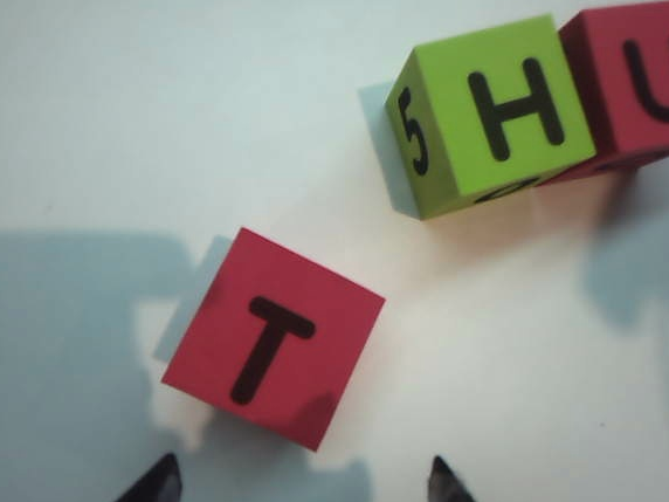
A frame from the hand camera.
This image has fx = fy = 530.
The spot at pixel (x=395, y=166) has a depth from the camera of 220 millimetres.
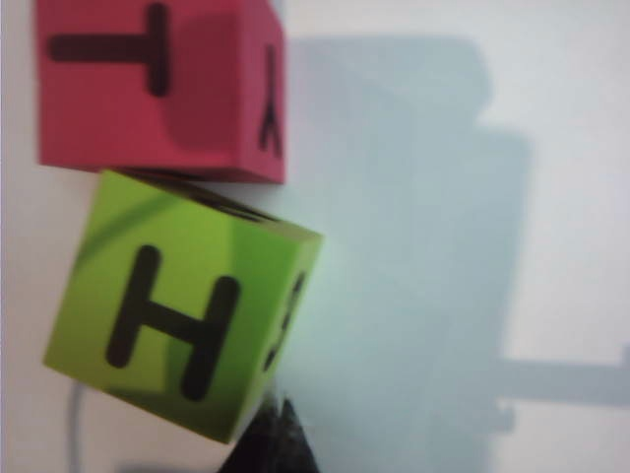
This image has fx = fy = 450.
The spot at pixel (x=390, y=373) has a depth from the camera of 151 millimetres.
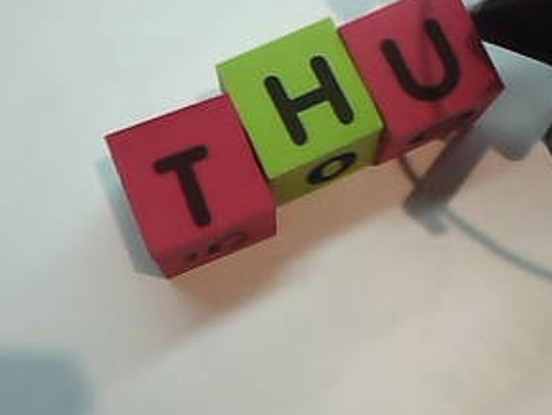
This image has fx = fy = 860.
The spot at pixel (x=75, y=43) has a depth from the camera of 396 millimetres.
